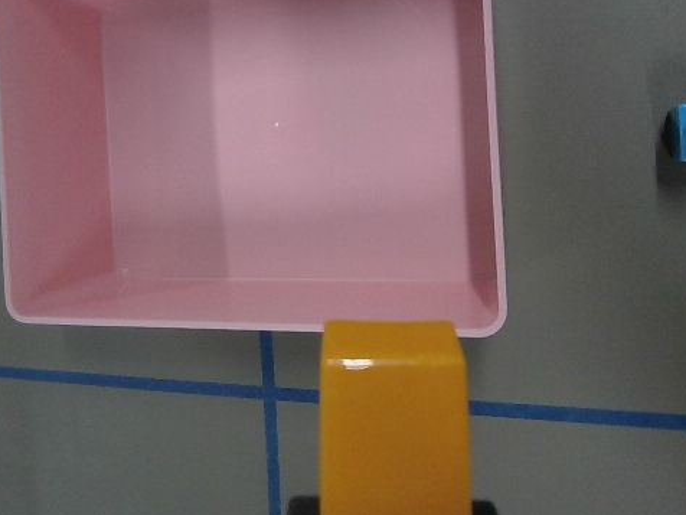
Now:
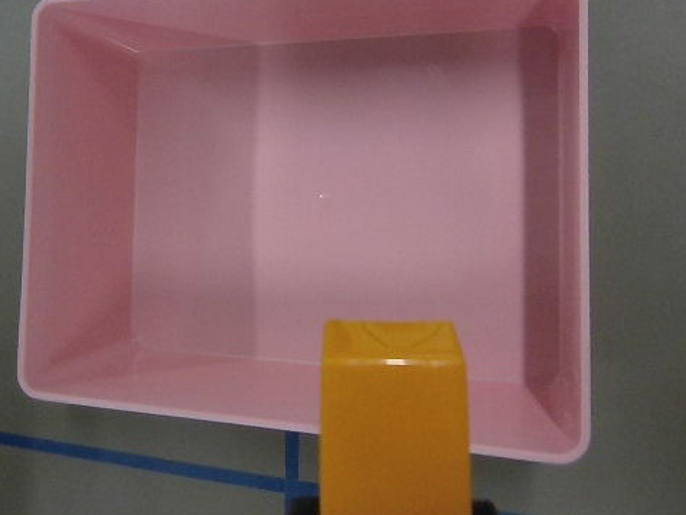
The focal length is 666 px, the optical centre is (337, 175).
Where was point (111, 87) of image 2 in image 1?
[74, 37]
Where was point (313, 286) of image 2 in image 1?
[275, 209]
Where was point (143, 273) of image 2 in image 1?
[121, 210]
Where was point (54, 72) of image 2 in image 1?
[14, 24]
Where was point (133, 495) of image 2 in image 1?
[130, 413]
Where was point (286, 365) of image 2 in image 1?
[255, 283]
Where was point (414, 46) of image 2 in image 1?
out of view
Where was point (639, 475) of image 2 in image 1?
[579, 357]
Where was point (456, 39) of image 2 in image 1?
out of view
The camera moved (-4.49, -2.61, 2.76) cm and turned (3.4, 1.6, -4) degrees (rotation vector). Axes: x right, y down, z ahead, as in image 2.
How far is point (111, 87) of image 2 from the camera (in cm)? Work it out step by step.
Match in image 1: (74, 37)
Lens distortion: small
With the camera's turn undone = (74, 37) rotated by (-3.4, -1.6, 4) degrees = (64, 58)
Shift in x = 64 − 111 = -47 px
Pixels from centre = 64 − 337 = -273 px
Depth = (focal length × move right − pixels from centre × move ahead) / shift = (666 × (-4.49) − (-273) × 2.76) / (-47) = (-2990.34 − (-753.48)) / (-47) = -2236.86 / (-47) = 47.6 cm
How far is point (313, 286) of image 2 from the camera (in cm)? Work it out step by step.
Match in image 1: (275, 209)
Lens distortion: small
With the camera's turn undone = (275, 209) rotated by (-3.4, -1.6, 4) degrees = (252, 244)
Shift in x = 252 − 313 = -61 px
Pixels from centre = 252 − 337 = -85 px
Depth = (focal length × move right − pixels from centre × move ahead) / shift = (666 × (-4.49) − (-85) × 2.76) / (-61) = (-2990.34 − (-234.6)) / (-61) = -2755.74 / (-61) = 45.2 cm
